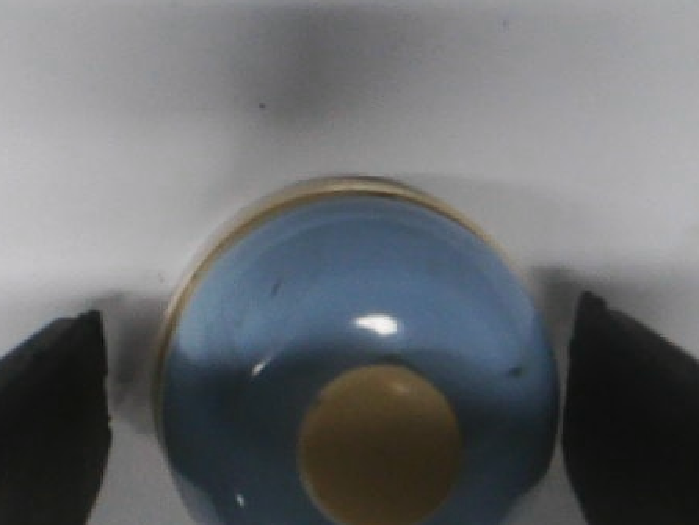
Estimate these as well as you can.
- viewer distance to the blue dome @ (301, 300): 9.9cm
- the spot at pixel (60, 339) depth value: 10.3cm
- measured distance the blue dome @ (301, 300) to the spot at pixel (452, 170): 5.1cm
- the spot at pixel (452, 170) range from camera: 13.8cm
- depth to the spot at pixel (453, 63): 13.6cm
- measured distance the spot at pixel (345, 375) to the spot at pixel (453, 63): 6.7cm
